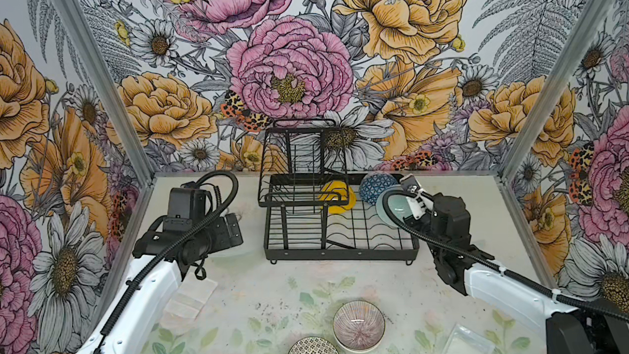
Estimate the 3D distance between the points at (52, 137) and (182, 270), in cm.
51.0
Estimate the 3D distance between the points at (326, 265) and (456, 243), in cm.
41.0
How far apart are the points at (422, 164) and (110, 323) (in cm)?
105.3
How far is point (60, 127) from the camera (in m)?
0.853
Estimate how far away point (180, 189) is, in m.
0.624
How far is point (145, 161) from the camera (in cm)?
122.0
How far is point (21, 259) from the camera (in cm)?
73.5
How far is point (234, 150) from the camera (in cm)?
121.2
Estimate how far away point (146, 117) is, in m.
1.115
